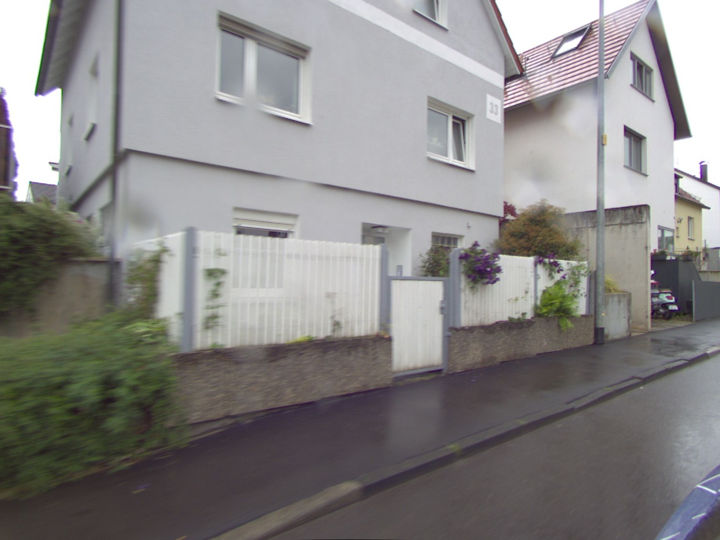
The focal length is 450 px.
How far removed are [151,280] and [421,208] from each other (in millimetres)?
5729

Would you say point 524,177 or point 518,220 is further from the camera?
point 524,177

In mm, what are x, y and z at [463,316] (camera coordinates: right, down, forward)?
(1417, 606, 6162)

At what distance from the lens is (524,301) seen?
714cm

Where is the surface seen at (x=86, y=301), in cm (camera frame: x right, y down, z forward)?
(-344, 38, 556)

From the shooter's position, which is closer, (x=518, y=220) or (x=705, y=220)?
(x=518, y=220)

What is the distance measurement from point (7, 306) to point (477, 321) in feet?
18.8

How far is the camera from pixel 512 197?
16068mm

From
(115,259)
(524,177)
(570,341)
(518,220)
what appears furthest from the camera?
(524,177)

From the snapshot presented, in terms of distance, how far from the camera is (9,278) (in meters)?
4.77

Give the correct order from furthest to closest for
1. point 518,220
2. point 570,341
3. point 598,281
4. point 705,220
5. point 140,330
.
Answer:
point 705,220 → point 518,220 → point 598,281 → point 570,341 → point 140,330

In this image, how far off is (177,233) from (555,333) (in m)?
6.11

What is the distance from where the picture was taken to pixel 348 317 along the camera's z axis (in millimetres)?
4879

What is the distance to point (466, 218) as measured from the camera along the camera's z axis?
977 cm

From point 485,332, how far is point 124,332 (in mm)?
4516

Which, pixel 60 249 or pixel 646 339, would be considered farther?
pixel 646 339

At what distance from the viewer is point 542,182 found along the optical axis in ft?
49.8

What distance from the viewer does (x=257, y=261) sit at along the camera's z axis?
13.6 ft

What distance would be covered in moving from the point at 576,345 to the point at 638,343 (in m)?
1.56

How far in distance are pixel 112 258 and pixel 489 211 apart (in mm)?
7741

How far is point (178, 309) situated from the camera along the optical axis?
14.3ft

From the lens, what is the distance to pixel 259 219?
6.71m

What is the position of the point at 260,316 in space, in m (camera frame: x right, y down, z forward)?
(-0.95, 0.42, 4.23)
